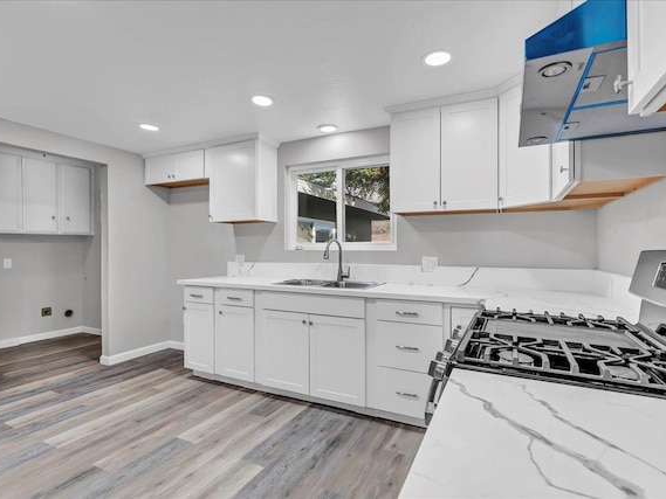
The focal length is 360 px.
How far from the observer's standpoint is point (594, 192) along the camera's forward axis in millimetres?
1783

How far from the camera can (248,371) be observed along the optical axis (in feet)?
9.74

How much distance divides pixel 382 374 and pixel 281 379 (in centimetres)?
85

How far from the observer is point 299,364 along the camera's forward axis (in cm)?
272

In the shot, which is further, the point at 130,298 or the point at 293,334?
the point at 130,298

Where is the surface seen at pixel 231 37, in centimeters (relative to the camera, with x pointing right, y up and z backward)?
(-52, 109, -185)

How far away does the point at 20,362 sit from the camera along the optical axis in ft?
12.4

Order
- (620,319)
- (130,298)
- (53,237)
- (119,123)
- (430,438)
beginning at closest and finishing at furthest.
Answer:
(430,438) < (620,319) < (119,123) < (130,298) < (53,237)

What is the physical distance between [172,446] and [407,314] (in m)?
1.65

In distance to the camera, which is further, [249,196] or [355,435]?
[249,196]

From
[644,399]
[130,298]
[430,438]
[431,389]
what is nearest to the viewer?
[430,438]

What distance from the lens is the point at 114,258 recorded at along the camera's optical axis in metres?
3.77

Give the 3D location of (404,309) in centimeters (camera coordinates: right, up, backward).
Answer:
(47, -39, -235)

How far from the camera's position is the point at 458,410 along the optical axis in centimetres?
63

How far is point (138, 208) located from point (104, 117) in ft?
4.23

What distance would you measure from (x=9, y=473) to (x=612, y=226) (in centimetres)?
357

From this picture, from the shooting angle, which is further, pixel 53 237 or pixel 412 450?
pixel 53 237

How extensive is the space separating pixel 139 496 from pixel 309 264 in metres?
2.07

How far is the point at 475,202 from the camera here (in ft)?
8.19

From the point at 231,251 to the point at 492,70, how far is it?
294 cm

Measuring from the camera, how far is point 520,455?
0.50 metres

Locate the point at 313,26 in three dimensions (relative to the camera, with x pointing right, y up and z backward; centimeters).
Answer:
(-10, 109, -175)

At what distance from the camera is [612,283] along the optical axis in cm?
196
